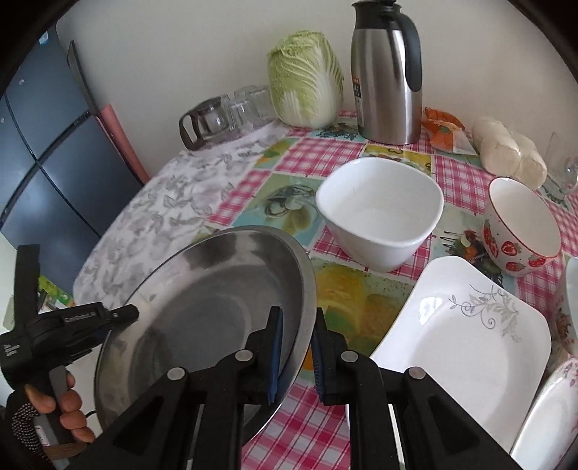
1. How far from the camera would you say the spot at (150, 211) is (cm)? Answer in JSON.
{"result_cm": 37.9}
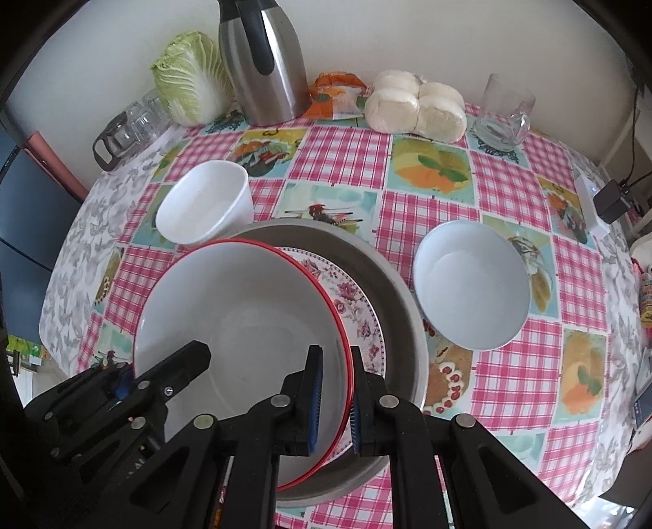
2. How far from the camera would you say the spot at (367, 154) is (cm)? Answer in JSON.
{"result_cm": 29.9}
